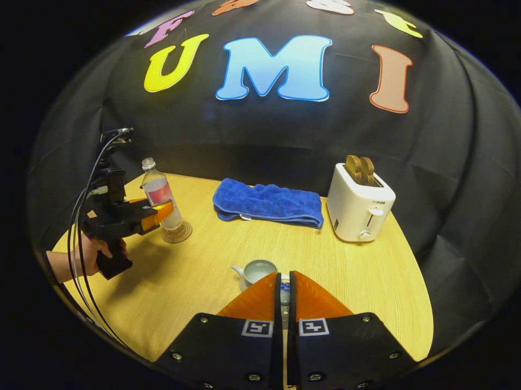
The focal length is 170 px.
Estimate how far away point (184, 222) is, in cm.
43.7
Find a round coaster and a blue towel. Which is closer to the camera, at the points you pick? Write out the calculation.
Round coaster: pixel (175, 236), depth ~ 38.0 cm
Blue towel: pixel (284, 205), depth ~ 50.1 cm
Depths: 38.0 < 50.1
Answer: round coaster
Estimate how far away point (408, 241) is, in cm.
56.0
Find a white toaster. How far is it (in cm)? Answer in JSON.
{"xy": [359, 203], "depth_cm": 36.1}
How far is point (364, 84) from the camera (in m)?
0.381
